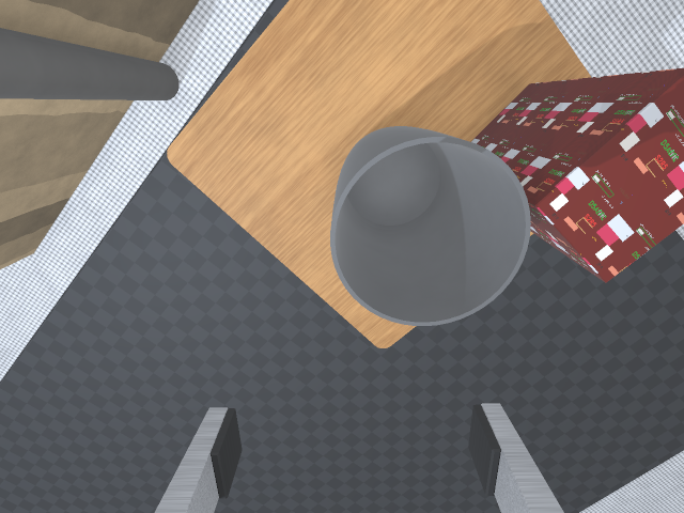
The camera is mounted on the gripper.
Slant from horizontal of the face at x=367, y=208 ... 0 deg
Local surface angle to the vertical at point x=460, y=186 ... 2 deg
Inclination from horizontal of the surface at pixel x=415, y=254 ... 88 deg
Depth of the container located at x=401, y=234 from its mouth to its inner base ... 21.1 cm
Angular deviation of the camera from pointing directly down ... 22 deg
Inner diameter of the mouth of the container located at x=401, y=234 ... 12.2 cm
